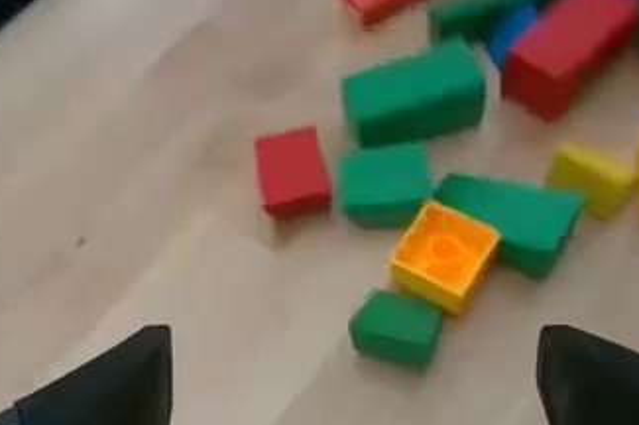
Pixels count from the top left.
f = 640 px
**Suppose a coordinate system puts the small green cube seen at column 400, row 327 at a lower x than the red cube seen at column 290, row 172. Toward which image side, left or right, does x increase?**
Left

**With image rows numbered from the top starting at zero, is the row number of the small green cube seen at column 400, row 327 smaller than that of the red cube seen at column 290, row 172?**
No

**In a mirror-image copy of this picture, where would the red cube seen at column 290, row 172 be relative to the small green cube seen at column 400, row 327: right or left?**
Right

